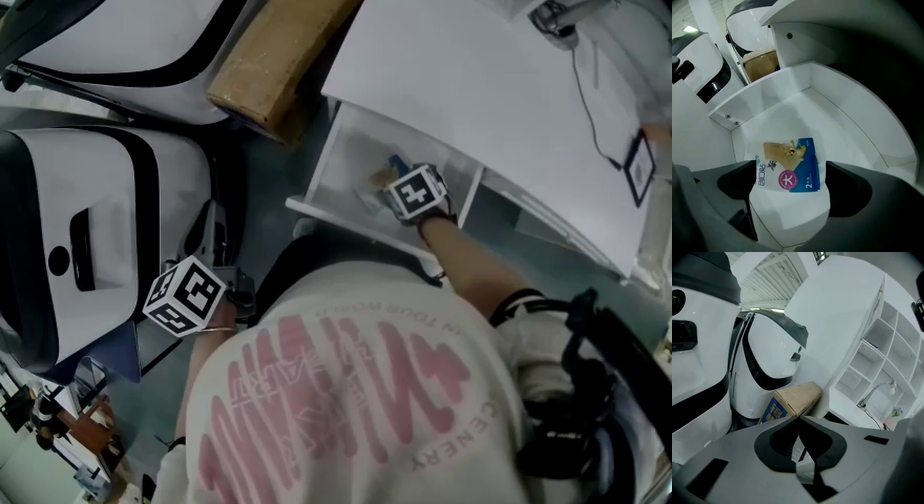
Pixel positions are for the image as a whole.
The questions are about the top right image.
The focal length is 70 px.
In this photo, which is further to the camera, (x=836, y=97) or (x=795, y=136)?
(x=836, y=97)

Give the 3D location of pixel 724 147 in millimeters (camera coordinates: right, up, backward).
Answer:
(-161, -48, -115)

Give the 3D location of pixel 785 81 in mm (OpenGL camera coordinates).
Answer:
(-28, 108, -161)

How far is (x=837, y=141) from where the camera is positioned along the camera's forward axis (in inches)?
5.49

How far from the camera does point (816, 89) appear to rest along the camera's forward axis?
0.215 m

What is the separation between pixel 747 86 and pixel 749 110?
58 millimetres

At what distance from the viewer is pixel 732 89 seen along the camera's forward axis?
1.272ft

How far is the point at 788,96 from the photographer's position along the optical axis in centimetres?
20.0

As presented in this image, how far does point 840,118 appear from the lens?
163 millimetres

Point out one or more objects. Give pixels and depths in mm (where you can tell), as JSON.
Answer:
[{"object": "small flat packet", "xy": [789, 170]}, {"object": "open white drawer", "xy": [842, 123], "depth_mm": 156}]

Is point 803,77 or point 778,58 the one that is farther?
point 803,77

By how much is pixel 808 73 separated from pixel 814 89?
2.14 inches

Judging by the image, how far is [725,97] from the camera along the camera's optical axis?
1.194ft

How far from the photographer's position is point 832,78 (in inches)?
5.80

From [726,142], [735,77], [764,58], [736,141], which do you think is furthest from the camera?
[735,77]

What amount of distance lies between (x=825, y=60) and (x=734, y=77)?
62.0cm

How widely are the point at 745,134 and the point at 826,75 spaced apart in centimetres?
25.0

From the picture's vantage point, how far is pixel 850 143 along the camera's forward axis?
0.439ft
